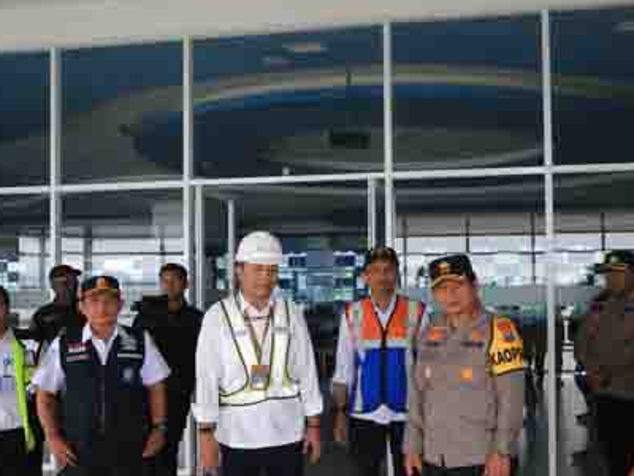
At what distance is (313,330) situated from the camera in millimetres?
6638

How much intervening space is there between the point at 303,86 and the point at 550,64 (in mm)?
1965

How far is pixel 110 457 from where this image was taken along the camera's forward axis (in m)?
3.44

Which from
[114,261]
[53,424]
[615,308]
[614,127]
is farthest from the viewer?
[114,261]

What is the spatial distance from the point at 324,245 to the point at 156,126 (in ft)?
5.82

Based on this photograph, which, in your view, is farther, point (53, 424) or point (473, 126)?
point (473, 126)

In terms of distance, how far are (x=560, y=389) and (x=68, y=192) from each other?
14.3ft

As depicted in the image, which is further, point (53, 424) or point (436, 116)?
point (436, 116)

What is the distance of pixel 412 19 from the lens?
617 cm

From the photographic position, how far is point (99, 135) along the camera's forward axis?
23.2 feet

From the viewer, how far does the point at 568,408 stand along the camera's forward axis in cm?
601

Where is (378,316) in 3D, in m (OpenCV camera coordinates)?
(0.32, 0.41, 4.17)

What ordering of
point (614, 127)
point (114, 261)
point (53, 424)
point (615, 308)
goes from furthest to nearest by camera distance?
1. point (114, 261)
2. point (614, 127)
3. point (615, 308)
4. point (53, 424)

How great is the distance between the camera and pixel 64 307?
510 centimetres

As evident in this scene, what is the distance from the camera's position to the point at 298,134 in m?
6.64

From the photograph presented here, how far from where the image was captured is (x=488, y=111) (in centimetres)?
616

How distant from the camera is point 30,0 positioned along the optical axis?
22.3ft

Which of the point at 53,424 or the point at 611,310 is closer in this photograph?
the point at 53,424

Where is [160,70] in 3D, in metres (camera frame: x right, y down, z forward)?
(-1.29, -1.39, 6.85)

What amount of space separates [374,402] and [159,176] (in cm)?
340

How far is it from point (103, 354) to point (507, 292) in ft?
11.2

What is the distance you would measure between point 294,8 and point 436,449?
13.7 feet

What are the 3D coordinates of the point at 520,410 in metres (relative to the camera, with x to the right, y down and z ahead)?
(0.78, 0.66, 3.03)
